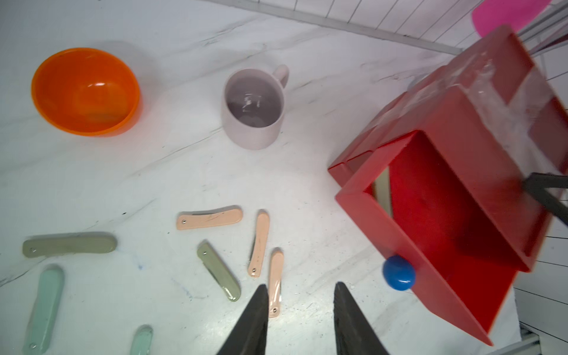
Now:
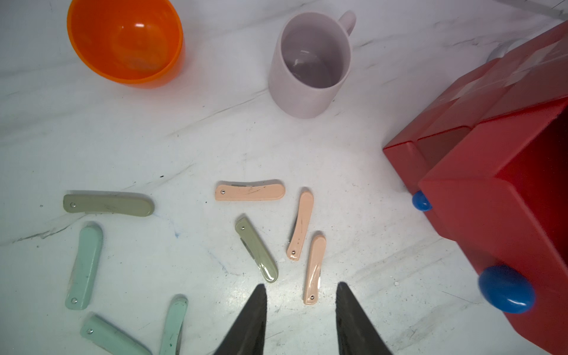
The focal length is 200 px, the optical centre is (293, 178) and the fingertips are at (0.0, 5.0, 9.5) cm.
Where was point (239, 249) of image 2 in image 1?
[202, 274]
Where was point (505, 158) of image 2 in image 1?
[376, 176]
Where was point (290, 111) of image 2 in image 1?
[242, 145]
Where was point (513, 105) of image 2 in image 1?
[394, 133]
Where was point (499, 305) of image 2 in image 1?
[395, 286]
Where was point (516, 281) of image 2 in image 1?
[403, 266]
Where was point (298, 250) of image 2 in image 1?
[258, 268]
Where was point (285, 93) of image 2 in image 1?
[236, 131]
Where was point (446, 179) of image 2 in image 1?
[350, 194]
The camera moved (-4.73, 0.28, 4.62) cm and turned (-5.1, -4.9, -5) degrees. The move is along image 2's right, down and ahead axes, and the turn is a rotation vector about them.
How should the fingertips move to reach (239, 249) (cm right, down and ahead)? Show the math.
Same point in image 1: (202, 274)
Lens distortion: small
Corrected for the turn = (202, 274) rotated by (5.1, 4.9, 5) degrees = (218, 243)
Disparity in x = 218 - 239 = -21 px
Pixels from centre = 218 - 293 = -75 px
Depth = (focal length * move right - pixels from centre * move ahead) / disparity = (200 * (-4.73) - (-75) * 4.62) / (-21) = (-946 - (-346.5)) / (-21) = -599.5 / (-21) = 28.5 cm
Right of the camera ≈ -7.9 cm
Down from the camera ≈ 9.6 cm
From the fingertips = (right, down, depth) - fingertips = (-7.9, 9.6, 28.5) - (0.0, 5.0, 9.5) = (-7.9, 4.6, 19.0) cm
Would the fingertips close on that exact spot? no
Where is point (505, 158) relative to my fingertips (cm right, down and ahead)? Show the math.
Same point in image 1: (376, 176)
Lens distortion: small
Corrected for the turn = (376, 176) rotated by (5.1, 4.9, 5) degrees = (398, 166)
Disparity in x = 398 - 505 = -107 px
Pixels from centre = 398 - 293 = 105 px
Depth = (focal length * move right - pixels from centre * move ahead) / disparity = (200 * (-4.73) - 105 * 4.62) / (-107) = (-946 - 485.1) / (-107) = -1431.1 / (-107) = 13.4 cm
Right of the camera = (x - centre x) * depth / focal length = (505 - 293) * 13.4 / 200 = 14.2 cm
Down from the camera = (y - centre y) * depth / focal length = (158 - 178) * 13.4 / 200 = -1.3 cm
From the fingertips = (right, down, depth) - fingertips = (14.2, -1.3, 13.4) - (0.0, 5.0, 9.5) = (14.2, -6.3, 3.9) cm
Would the fingertips close on that exact spot? no
